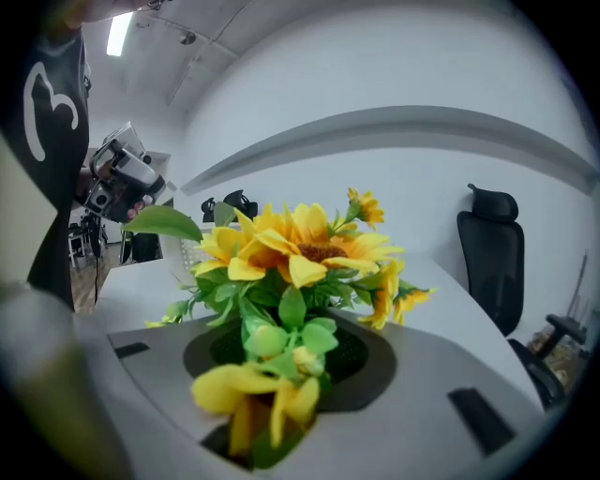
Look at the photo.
**Of the spot at pixel (x=271, y=144) and the spot at pixel (x=408, y=191), which is a longer way from the camera?**
the spot at pixel (x=271, y=144)

**The spot at pixel (x=274, y=165) — depth? Roughly is fine.**
40 inches

**Identify whichever of the spot at pixel (x=211, y=142) and the spot at pixel (x=397, y=127) lies farther from the camera.**
the spot at pixel (x=211, y=142)

**How far is the spot at pixel (x=416, y=216) from where the picture was taken? Roughly is fine.**
23 inches

**depth from camera for the spot at pixel (x=406, y=164)
Roughly is fine.**
23 inches

